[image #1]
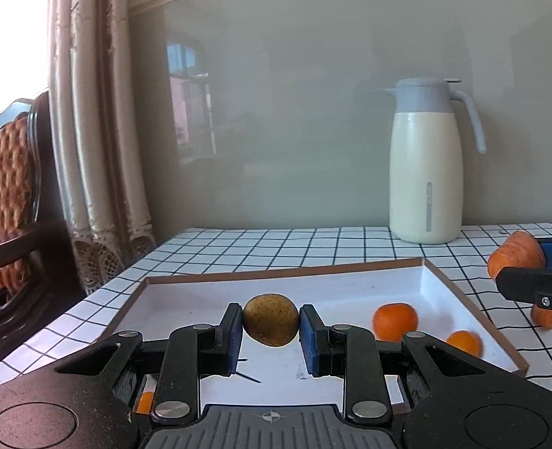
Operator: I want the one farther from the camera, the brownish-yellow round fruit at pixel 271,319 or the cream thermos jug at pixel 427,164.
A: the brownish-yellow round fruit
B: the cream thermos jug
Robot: B
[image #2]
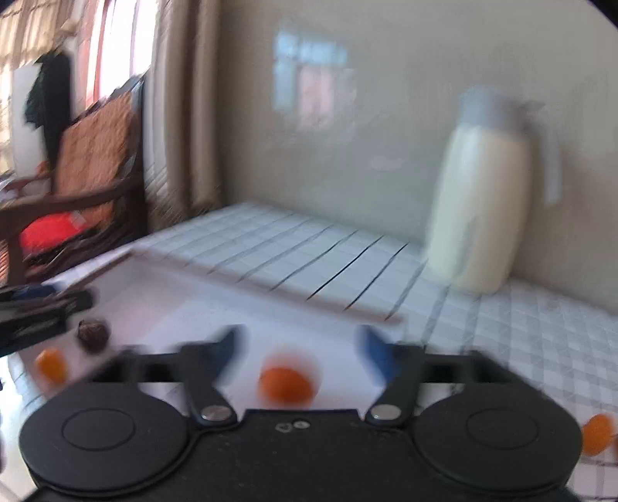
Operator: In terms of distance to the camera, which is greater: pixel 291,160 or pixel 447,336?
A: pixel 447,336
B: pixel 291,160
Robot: B
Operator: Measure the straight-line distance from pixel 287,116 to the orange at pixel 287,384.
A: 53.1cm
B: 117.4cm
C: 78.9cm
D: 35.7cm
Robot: A
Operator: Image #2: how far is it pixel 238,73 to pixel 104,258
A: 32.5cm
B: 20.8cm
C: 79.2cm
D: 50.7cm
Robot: D
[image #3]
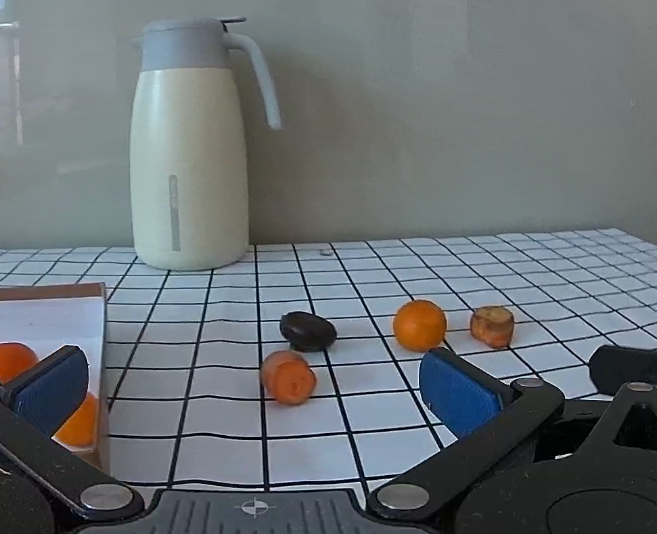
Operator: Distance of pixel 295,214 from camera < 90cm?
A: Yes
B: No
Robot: A
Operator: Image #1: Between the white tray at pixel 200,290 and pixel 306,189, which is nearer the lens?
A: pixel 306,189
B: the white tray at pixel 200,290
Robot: B
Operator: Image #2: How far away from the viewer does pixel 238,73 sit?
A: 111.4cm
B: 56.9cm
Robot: B
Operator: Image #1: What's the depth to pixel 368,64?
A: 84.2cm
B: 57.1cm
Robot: B
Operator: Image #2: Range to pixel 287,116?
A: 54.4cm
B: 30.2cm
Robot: A
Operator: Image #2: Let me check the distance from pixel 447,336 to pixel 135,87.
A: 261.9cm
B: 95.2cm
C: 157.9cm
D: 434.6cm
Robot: B
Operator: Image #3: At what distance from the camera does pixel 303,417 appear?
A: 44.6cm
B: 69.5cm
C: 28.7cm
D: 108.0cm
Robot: C
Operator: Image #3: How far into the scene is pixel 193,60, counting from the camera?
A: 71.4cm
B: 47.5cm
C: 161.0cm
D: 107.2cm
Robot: B
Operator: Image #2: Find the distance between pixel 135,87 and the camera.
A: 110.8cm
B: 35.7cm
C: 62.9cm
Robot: C
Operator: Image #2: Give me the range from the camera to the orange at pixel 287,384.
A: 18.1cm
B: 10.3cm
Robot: A
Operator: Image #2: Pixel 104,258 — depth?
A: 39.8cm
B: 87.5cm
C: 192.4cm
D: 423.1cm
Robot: A
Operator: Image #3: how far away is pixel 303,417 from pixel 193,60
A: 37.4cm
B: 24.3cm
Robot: A
